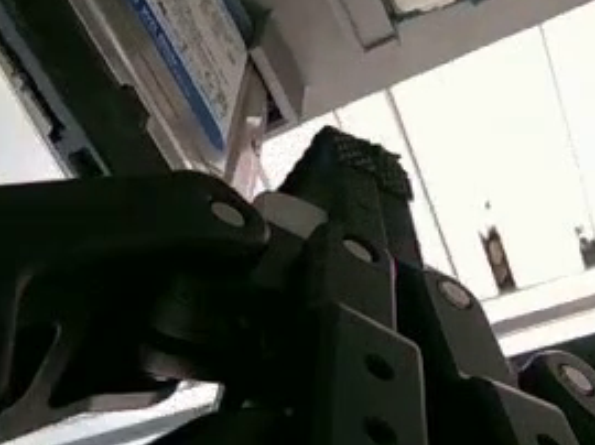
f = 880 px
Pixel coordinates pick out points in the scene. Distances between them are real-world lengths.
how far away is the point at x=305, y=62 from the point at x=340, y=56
roughly 0.5 in
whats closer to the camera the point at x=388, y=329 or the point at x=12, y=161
the point at x=388, y=329
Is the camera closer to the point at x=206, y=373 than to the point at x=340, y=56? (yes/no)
yes
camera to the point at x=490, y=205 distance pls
roughly 15.0 in
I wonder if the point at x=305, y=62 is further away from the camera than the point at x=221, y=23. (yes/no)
yes
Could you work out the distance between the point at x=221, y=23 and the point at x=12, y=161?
roughly 5.5 in
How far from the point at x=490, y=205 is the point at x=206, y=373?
roughly 11.5 in
